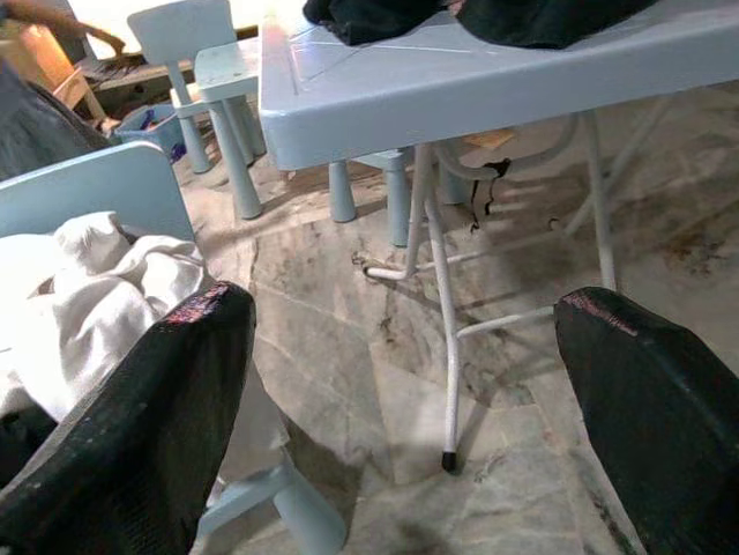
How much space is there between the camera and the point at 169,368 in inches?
2.55

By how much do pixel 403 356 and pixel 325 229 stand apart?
0.560m

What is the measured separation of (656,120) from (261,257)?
1.045m

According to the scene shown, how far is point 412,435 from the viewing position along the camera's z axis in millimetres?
906

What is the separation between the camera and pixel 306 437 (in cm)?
93.6

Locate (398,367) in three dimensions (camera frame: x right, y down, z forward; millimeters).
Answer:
(66, 212, 1029)

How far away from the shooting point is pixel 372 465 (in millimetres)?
875

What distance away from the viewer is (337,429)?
93.8 centimetres

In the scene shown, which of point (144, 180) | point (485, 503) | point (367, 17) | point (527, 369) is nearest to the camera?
point (367, 17)

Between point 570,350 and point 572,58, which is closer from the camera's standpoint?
point 570,350

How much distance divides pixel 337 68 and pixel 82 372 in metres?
0.281

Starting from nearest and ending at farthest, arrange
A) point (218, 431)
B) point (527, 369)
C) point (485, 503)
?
point (218, 431) < point (485, 503) < point (527, 369)

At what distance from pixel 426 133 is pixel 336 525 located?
680 millimetres

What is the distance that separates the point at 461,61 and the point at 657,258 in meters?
1.074

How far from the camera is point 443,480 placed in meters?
0.835

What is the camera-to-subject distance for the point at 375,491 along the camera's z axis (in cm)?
83.9

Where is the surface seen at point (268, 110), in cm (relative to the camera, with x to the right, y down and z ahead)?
(-6.5, -10.3, 30.2)

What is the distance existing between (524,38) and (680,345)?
12.32 inches

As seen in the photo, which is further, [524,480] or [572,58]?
[524,480]

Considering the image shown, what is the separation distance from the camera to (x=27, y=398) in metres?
0.320

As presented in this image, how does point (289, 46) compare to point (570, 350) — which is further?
point (289, 46)

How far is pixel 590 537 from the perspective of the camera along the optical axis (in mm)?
738

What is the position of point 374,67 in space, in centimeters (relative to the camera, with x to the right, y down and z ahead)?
(0.4, -14.5, 33.4)
